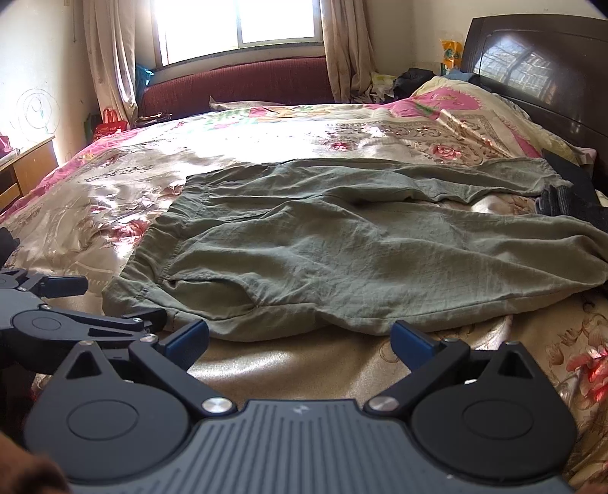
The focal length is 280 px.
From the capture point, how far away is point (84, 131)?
1836 millimetres

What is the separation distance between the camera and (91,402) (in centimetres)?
4.6

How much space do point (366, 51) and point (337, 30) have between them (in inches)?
11.30

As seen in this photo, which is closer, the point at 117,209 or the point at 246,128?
the point at 117,209

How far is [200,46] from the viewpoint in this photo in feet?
6.148

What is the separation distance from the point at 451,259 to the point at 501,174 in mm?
392

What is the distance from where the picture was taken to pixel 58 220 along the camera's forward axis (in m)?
0.406

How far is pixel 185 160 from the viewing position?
0.615 metres

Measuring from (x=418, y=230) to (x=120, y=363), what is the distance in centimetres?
32.1

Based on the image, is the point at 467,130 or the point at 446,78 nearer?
the point at 467,130

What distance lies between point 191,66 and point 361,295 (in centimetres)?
252.1

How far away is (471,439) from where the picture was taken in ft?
0.129

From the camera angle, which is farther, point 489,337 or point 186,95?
point 186,95

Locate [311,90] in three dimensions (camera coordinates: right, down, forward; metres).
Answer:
(0.091, -1.271, 1.929)

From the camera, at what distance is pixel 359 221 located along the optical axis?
1.021 ft

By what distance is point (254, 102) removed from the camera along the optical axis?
1.869m

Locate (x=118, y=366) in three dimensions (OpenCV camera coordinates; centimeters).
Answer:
(-5.6, 3.4, 6.9)
